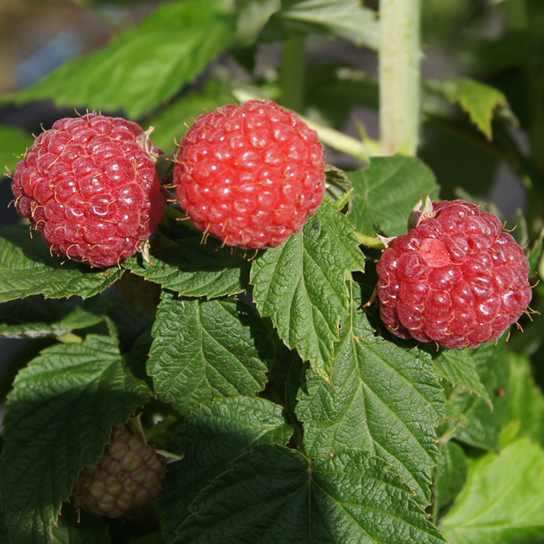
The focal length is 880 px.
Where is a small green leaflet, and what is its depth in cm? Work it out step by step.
Pixel: (375, 404)
Opposite edges: (335, 346), (430, 496)
Size in pixels = sqrt((430 - 335)^2 + (496 - 346)^2) = 178 px
Physical size: about 2.4 cm
Distance from the camera = focal length * physical size / size in pixels = 880 * 2.4 / 178 = 11.9 cm
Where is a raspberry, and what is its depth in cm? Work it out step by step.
Pixel: (453, 279)
Opposite edges: (380, 305), (523, 254)
Size in pixels = sqrt((523 - 380)^2 + (305 - 254)^2) = 152 px
Physical size: about 1.9 cm
Distance from the camera = focal length * physical size / size in pixels = 880 * 1.9 / 152 = 11.0 cm
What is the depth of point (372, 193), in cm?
14.1
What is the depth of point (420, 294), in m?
0.111
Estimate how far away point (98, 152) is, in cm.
11.4
